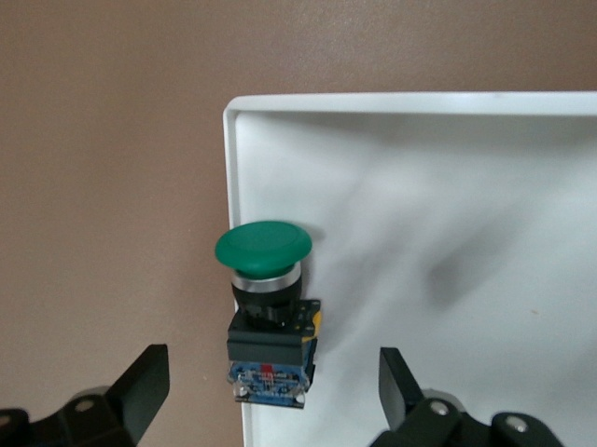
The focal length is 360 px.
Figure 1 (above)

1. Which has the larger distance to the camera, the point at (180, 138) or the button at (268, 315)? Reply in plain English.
The point at (180, 138) is deeper.
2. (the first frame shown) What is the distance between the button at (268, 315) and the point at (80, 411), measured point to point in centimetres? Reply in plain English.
Somewhere around 7.0 cm.
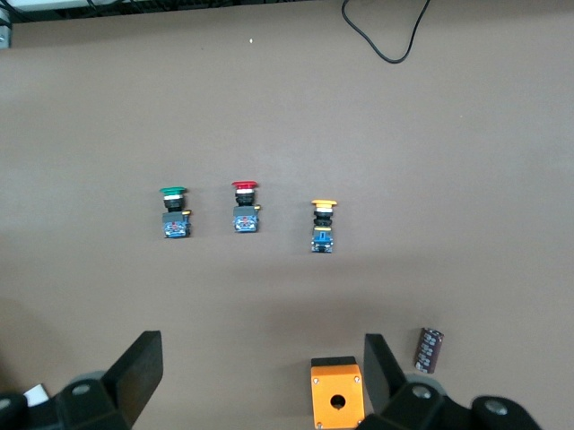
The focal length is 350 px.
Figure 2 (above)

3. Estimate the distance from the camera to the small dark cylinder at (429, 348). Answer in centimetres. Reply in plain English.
52.4 cm or so.
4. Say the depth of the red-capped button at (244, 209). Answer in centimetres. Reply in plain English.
Its depth is about 52.8 cm.
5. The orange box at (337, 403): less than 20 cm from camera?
Nope.
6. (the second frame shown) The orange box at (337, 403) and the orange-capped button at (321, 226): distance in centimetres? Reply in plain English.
Around 26.0 cm, point to point.
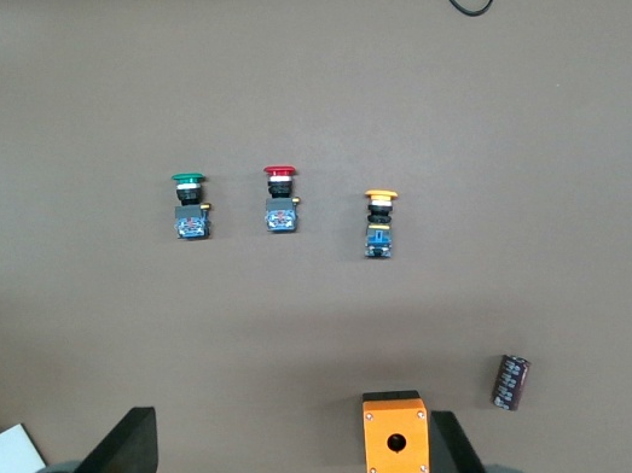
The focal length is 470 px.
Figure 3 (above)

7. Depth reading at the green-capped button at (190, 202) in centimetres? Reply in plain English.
It's 57.5 cm away.
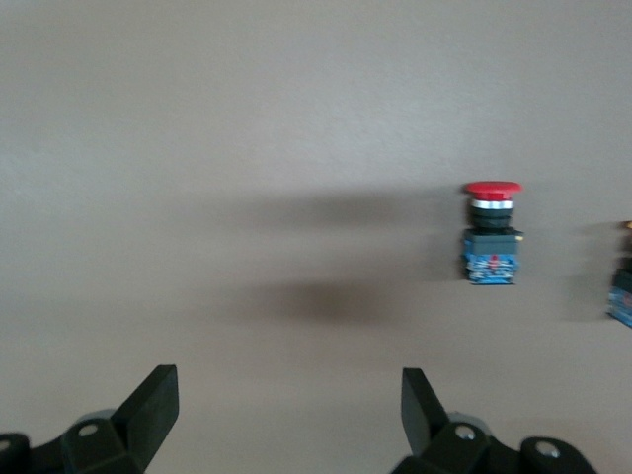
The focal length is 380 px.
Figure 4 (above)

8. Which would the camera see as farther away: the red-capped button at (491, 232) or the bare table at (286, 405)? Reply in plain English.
My answer is the bare table.
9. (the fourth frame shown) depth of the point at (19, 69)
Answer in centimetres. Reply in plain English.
Looks like 33.1 cm.
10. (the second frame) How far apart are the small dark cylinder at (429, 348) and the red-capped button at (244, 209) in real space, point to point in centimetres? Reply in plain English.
It comes to 35.2 cm.
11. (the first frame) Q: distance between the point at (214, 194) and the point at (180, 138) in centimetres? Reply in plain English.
~4.1 cm
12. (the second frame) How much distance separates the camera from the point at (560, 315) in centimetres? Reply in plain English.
Around 53.6 cm.
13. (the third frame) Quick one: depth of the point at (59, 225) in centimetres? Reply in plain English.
61.2 cm from the camera.
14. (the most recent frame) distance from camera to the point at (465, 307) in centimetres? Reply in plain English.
It's roughly 32.7 cm from the lens.
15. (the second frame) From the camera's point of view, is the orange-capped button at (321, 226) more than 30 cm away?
Yep.
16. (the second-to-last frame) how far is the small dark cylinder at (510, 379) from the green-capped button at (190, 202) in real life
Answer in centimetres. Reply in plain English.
It comes to 44.4 cm.
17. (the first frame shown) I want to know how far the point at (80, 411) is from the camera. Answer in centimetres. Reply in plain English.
10.3 cm.
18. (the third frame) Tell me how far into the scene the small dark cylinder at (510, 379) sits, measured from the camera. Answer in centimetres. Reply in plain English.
Roughly 55.1 cm from the viewpoint.
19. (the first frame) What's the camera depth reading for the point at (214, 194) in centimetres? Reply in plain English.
Estimated at 23.9 cm.
